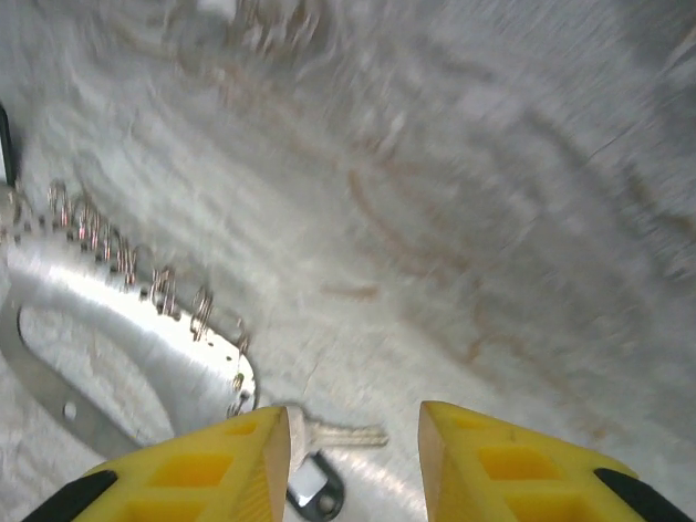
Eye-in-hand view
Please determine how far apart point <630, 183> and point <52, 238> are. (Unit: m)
The segment joining point <630, 183> and point <52, 238> has a length of 0.256 m.
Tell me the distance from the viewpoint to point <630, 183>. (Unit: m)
Point <630, 183> has a depth from the camera of 0.156 m.
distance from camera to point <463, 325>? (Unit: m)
In this image, the depth of point <463, 325> is roughly 0.167 m.
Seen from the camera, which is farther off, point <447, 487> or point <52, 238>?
As for point <447, 487> and point <52, 238>, the farther away is point <52, 238>.
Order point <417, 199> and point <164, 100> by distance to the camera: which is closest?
Of point <417, 199> and point <164, 100>, the one in front from the camera's view is point <417, 199>.
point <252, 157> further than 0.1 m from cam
yep
